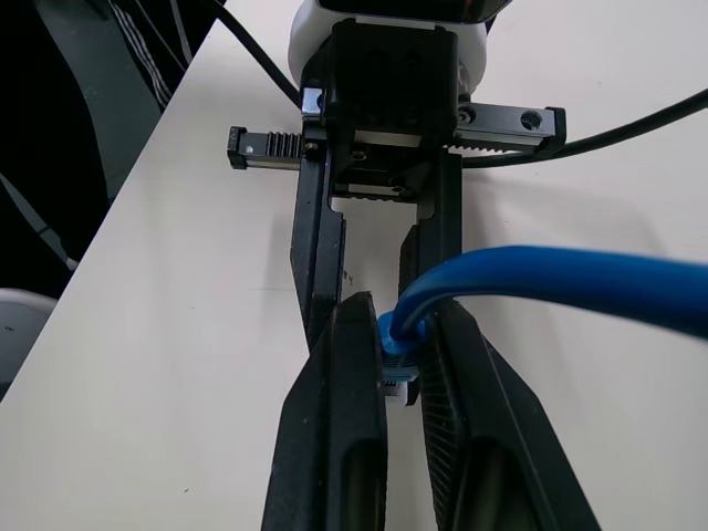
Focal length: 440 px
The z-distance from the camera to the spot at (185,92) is 262 mm.
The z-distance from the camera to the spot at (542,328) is 170 mm.
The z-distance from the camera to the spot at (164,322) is 173 mm.
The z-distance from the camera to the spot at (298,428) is 63 mm.
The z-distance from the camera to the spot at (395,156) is 135 mm.
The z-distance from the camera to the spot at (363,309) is 81 mm.
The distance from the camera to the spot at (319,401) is 65 mm.
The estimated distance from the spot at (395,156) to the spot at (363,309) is 69 mm.
